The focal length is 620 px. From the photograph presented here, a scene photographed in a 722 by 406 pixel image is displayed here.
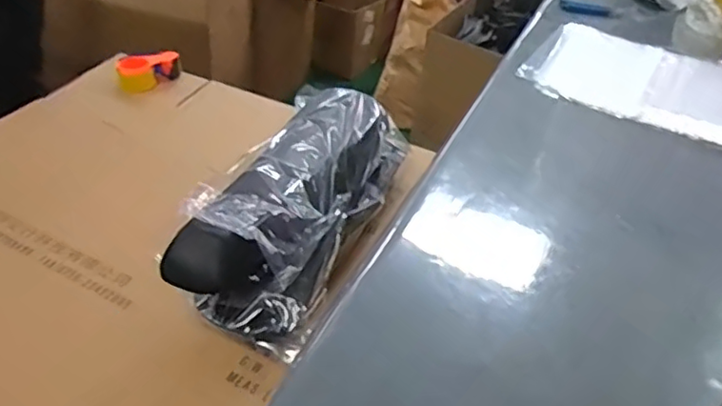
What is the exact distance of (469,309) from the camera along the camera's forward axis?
31.46 inches

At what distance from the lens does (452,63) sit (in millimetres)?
2131

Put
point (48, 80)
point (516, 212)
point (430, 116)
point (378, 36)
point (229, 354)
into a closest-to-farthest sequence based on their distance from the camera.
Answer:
point (516, 212) < point (229, 354) < point (48, 80) < point (430, 116) < point (378, 36)

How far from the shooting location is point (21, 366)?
1.14 m

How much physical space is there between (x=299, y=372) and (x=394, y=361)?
4.38 inches

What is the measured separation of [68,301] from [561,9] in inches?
51.09

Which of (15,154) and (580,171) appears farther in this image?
(15,154)

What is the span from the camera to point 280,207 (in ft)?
3.24

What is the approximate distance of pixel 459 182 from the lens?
96.9 cm

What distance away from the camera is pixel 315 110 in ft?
4.04

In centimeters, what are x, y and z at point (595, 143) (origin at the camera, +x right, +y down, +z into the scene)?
(42.6, -10.8, 111.8)

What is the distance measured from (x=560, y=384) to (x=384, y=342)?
0.695 ft

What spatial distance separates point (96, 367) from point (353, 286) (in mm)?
611

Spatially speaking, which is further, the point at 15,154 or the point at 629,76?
the point at 15,154

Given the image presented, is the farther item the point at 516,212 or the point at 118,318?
the point at 118,318

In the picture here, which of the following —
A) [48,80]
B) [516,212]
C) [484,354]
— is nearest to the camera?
[484,354]

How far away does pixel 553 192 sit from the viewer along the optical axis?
1019 millimetres

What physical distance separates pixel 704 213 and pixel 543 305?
0.40 m

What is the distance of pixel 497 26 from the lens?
6.965 ft

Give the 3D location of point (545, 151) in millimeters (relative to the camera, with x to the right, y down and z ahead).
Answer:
(323, -91, 1081)

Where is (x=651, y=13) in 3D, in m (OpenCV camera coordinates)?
(0.768, -0.499, 1.625)

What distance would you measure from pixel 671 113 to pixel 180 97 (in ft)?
3.77

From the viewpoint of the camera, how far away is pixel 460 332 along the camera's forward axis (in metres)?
0.77
